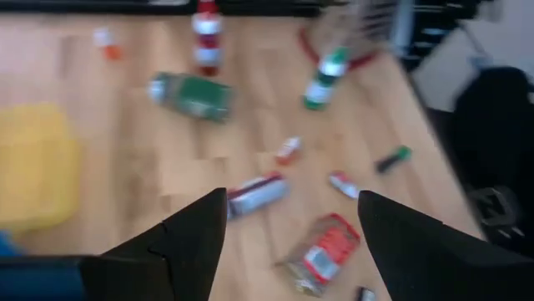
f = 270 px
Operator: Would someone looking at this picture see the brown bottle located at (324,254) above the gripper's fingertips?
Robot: no
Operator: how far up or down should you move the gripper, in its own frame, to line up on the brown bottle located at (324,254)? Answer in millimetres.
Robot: down by 139
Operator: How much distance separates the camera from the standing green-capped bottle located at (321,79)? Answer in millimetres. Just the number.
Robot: 383
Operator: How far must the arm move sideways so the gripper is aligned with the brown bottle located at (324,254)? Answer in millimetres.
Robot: right by 46
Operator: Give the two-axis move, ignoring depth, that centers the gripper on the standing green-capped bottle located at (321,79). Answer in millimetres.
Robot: right by 63; up by 23
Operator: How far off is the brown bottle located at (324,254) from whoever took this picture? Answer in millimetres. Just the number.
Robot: 280
